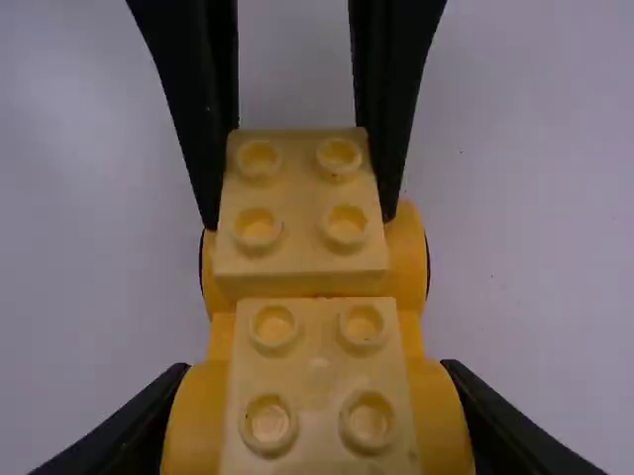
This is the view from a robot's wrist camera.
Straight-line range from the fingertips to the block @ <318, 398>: 1.2 inches.
